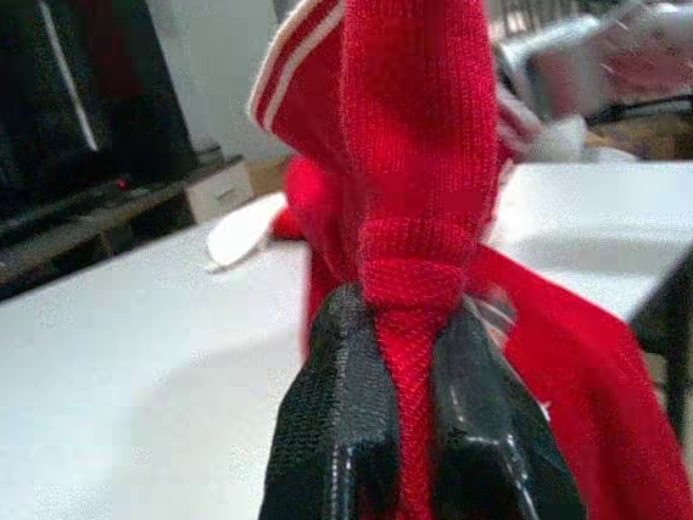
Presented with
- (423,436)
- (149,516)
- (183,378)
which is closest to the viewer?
(423,436)

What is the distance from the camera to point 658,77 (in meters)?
0.312

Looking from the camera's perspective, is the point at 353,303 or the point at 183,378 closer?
the point at 353,303

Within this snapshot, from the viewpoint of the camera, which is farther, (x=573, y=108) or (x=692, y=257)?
(x=692, y=257)

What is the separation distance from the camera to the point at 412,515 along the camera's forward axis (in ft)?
0.212

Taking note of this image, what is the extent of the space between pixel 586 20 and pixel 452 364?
0.349 m

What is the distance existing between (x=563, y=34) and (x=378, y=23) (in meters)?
0.317

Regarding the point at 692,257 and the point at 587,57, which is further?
the point at 692,257

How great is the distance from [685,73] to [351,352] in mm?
342

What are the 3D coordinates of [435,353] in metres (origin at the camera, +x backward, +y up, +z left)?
(-0.067, -0.013, -0.012)

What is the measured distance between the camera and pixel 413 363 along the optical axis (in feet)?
0.218

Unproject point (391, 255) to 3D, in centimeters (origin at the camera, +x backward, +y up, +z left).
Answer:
(-7.0, 0.1, -0.6)

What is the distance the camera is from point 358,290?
7.5 centimetres

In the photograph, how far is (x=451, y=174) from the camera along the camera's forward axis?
0.071 metres

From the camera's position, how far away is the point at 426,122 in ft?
0.231

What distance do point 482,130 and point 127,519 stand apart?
11.70 inches

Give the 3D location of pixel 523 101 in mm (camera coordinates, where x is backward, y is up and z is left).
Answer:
(-335, 107, -119)

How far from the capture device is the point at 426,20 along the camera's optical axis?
0.218ft

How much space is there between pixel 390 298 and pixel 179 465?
0.290 meters

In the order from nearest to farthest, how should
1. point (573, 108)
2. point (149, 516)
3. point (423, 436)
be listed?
point (423, 436) < point (149, 516) < point (573, 108)

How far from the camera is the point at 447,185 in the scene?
71mm

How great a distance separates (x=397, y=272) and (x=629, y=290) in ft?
1.232

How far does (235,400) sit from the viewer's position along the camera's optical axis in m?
0.362
